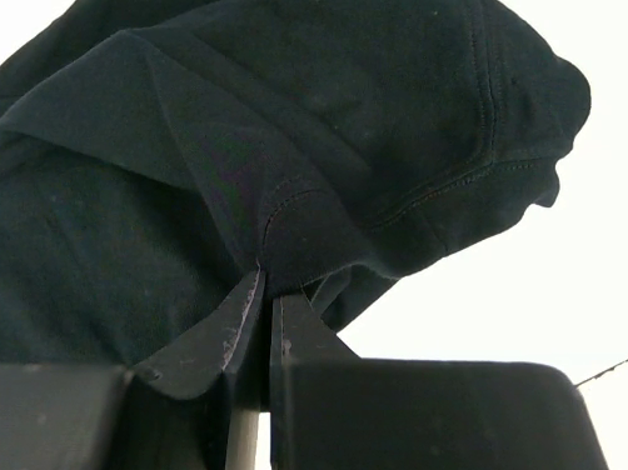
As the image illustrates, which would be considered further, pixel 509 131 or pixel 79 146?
pixel 79 146

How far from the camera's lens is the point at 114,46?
0.701 feet

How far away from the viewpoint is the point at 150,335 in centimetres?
26.5

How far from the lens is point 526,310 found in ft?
1.203

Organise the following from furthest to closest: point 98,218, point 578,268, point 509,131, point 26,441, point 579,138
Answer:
1. point 578,268
2. point 579,138
3. point 98,218
4. point 509,131
5. point 26,441

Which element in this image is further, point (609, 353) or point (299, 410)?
point (609, 353)

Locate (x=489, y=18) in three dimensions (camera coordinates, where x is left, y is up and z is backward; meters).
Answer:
(-0.070, 0.086, -0.196)

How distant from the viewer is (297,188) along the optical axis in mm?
159

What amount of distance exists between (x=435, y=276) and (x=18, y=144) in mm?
266

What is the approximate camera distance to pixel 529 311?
0.368 meters

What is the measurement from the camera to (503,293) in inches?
14.12

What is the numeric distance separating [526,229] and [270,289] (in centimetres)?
27.0

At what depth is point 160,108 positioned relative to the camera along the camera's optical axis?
0.215 metres

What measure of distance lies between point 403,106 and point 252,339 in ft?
0.447

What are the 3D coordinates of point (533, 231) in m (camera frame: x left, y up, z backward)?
(-0.155, 0.002, -0.354)

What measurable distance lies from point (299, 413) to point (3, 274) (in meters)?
0.270

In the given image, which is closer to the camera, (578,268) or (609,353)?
(578,268)

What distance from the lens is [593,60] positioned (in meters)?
0.336

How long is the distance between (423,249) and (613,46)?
241mm

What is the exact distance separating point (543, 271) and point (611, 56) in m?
0.154

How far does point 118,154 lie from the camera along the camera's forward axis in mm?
227

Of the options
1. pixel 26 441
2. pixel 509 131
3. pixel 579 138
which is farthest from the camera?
pixel 579 138

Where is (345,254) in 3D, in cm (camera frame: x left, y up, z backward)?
(-1.0, -0.6, -15.6)
